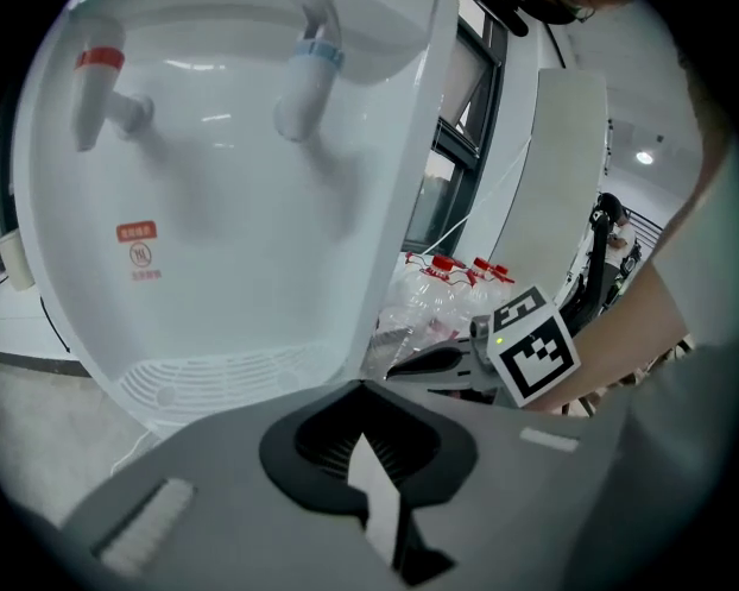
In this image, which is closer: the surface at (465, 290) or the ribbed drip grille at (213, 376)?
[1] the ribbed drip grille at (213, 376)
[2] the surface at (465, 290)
[1]
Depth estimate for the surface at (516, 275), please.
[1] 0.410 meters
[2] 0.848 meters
[2]
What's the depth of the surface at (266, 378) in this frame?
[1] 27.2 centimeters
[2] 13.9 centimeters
[2]
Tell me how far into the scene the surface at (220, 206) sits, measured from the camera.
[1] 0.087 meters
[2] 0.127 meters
[1]
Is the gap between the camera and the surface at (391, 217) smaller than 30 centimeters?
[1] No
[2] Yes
[2]
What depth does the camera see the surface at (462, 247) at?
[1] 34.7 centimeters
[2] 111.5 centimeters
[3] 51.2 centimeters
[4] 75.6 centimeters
[2]
